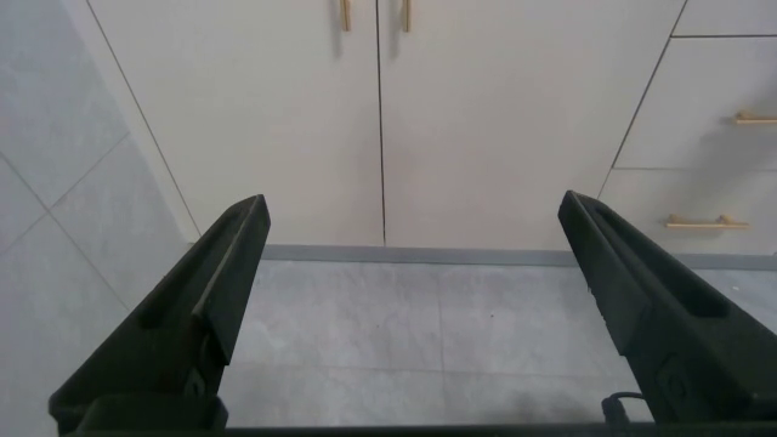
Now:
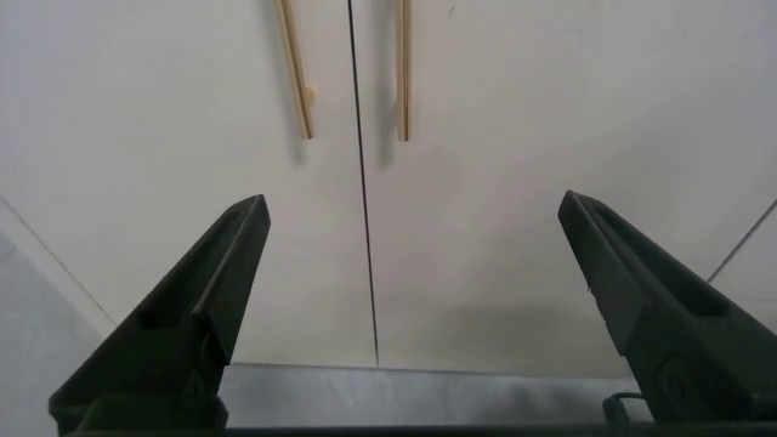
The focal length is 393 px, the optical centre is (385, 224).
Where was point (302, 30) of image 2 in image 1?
out of view
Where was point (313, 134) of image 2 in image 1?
[350, 27]
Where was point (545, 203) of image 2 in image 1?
[492, 82]
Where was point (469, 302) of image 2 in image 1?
[449, 172]
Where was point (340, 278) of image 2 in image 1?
[361, 149]
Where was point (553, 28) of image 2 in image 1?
out of view
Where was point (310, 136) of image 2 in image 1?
[347, 29]
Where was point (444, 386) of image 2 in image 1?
[436, 273]
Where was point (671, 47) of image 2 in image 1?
out of view
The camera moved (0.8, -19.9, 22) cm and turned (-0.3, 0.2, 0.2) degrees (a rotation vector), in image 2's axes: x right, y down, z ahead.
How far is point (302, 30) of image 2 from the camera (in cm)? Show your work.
In image 1: out of view, so can't triangulate
Depth by eye ≈ 26.3 cm
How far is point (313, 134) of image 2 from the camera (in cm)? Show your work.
In image 1: (350, 27)
Lens distortion: small
Corrected for the turn = (350, 27) rotated by (0.3, -0.2, -0.2) degrees = (348, 24)
Disparity in y = 24 − 134 = -110 px
Pixels from centre = 24 − 224 = -200 px
Depth = (focal length × move down − pixels from centre × move ahead) / disparity = (393 × (-19.9) − (-200) × 22) / (-110) = (-7820.7 − (-4400)) / (-110) = -3420.7 / (-110) = 31.1 cm
